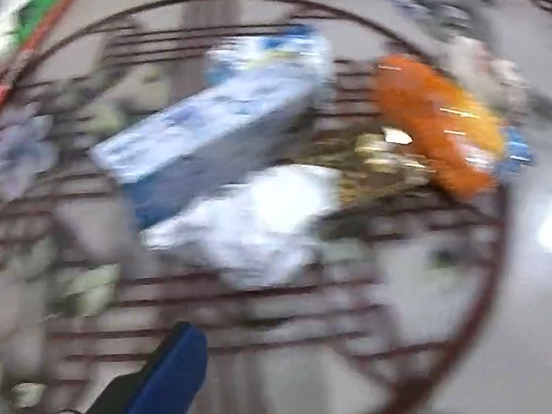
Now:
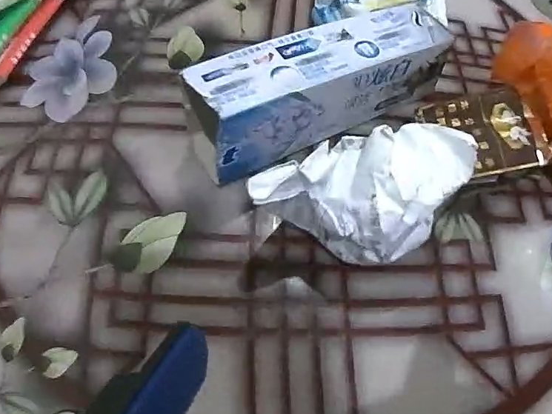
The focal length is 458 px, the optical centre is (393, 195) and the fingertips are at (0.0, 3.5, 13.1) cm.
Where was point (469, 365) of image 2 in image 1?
[358, 367]
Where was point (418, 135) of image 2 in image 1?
[283, 176]
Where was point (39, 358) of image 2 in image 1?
[11, 393]
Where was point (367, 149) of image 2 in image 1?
[237, 195]
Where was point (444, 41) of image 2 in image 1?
[311, 89]
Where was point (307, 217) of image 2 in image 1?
[198, 257]
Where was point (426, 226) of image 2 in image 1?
[304, 251]
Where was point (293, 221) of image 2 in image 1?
[191, 262]
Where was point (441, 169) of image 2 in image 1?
[303, 202]
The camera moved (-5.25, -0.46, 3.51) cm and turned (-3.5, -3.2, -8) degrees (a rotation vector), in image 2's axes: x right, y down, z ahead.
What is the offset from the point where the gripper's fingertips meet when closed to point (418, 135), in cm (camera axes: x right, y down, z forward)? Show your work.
In image 1: (283, 176)
Lens distortion: small
Corrected for the turn = (283, 176) rotated by (3.5, 3.2, 8) degrees = (315, 135)
Disparity in x = 315 - 418 = -103 px
Pixels from centre = 315 - 393 = -78 px
Depth = (focal length * move right - pixels from centre * move ahead) / disparity = (458 * (-5.25) - (-78) * 3.51) / (-103) = (-2404.5 - (-273.78)) / (-103) = -2130.72 / (-103) = 20.7 cm
Right of the camera = (x - centre x) * depth / focal length = (418 - 393) * 20.7 / 458 = 1.1 cm
Down from the camera = (y - centre y) * depth / focal length = (135 - 195) * 20.7 / 458 = -2.7 cm
From the fingertips = (right, down, depth) - fingertips = (1.1, -2.7, 20.7) - (0.0, 3.5, 13.1) = (1.1, -6.2, 7.6) cm
Is that point where the fingertips would close? no
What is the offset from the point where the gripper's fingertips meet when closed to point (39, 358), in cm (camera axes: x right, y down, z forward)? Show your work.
In image 1: (11, 393)
Lens distortion: too large to triangulate
Depth by eye ~ 14.9 cm
Right of the camera ~ -15.8 cm
Down from the camera ~ 7.3 cm
From the fingertips = (right, down, depth) - fingertips = (-15.8, 7.3, 14.9) - (0.0, 3.5, 13.1) = (-15.8, 3.8, 1.8) cm
Is that point where the fingertips would close? no
